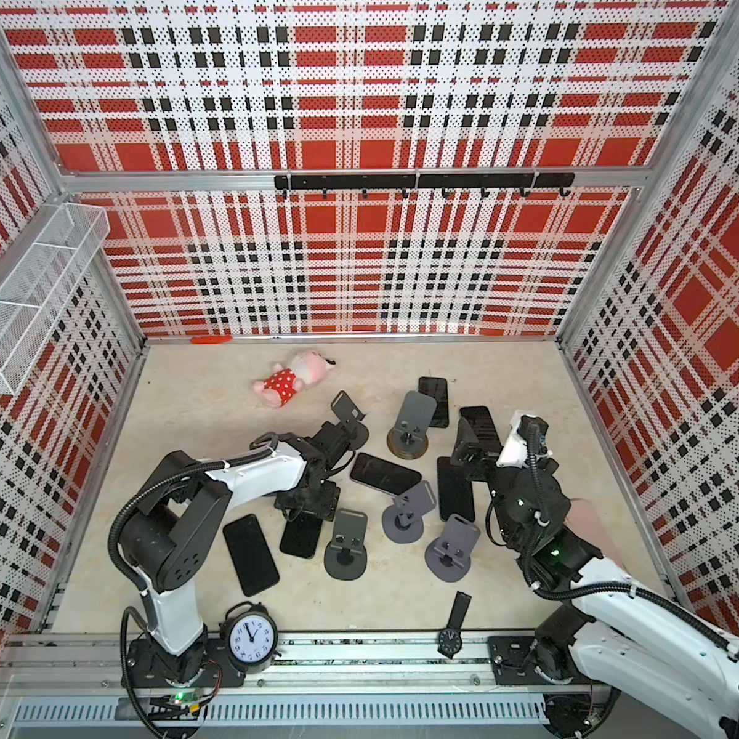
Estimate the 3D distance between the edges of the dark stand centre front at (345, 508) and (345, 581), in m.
0.151
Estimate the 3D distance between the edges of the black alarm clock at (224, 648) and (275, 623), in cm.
8.7
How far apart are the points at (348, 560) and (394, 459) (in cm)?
24.3
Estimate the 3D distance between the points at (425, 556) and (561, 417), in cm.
48.2
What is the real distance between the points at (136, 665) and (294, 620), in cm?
26.5
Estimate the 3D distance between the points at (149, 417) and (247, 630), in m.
0.545
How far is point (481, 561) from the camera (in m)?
0.858
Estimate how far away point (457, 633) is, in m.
0.773
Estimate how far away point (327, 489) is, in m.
0.845
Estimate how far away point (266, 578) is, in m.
0.834
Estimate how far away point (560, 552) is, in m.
0.600
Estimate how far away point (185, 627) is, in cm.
61.8
